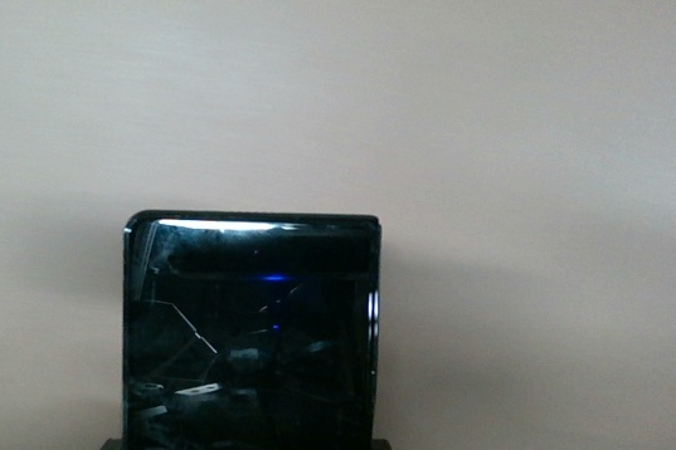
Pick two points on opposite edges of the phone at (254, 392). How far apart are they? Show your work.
Actual span: about 6.9 cm
Endpoints: (124, 390), (374, 395)
Span in the image = sqrt((374 - 124)^2 + (395 - 390)^2) = 250 px
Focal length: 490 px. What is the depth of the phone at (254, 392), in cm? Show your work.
Distance = focal length * actual span / span in the image = 490 * 6.9 / 250 = 13.5 cm
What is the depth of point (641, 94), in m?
0.20
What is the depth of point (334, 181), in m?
0.20
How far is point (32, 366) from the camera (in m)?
0.20
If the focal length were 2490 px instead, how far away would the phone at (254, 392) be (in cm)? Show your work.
Distance = focal length * actual span / span in the image = 2490 * 6.9 / 250 = 68.7 cm
